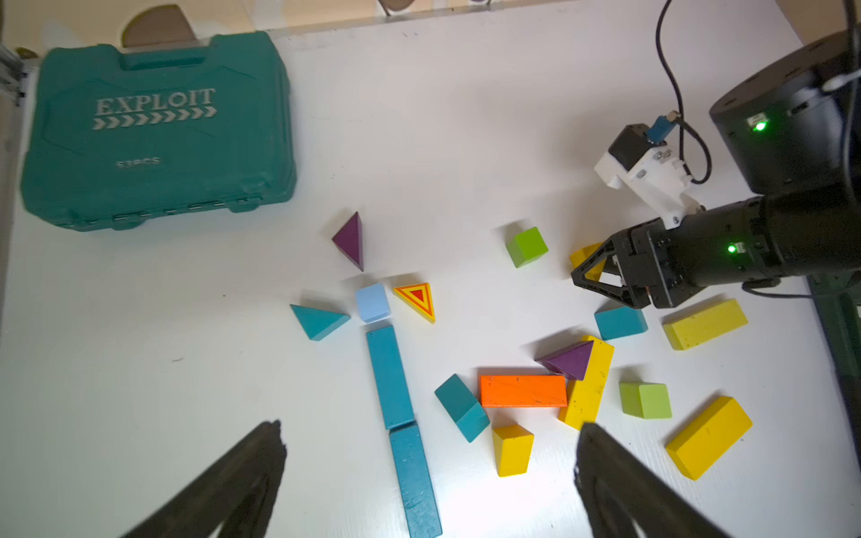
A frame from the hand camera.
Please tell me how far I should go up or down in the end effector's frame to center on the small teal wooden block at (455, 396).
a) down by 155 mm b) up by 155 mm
a
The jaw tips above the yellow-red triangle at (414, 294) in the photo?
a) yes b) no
b
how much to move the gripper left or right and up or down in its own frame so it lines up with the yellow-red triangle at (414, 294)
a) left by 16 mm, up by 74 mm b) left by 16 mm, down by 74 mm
b
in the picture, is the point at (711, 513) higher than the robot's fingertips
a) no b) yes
a
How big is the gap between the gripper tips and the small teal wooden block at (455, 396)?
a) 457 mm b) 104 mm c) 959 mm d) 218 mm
d
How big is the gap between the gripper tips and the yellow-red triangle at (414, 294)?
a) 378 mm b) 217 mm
b
